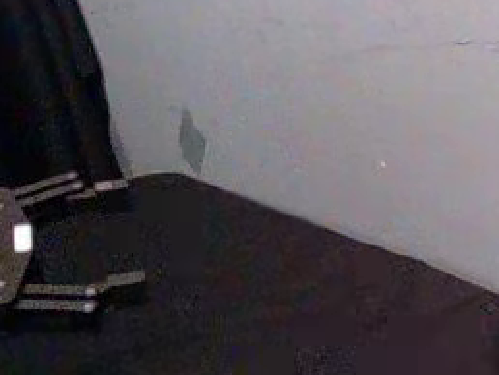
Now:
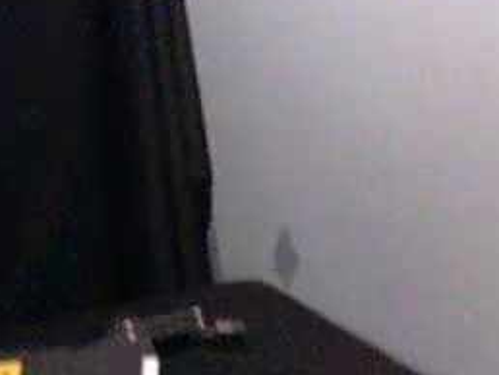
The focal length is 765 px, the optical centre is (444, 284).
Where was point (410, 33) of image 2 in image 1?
out of view
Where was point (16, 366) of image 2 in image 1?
out of view
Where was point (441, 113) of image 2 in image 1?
out of view
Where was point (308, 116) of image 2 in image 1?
out of view
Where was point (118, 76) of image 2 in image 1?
out of view
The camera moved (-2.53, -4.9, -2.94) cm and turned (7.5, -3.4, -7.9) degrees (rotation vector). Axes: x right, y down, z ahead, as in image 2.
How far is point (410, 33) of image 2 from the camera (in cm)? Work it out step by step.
In image 1: out of view, so can't triangulate
Depth by eye: about 62.5 cm
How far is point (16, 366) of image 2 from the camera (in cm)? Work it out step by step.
In image 1: out of view, so can't triangulate
Depth by eye: about 41.9 cm
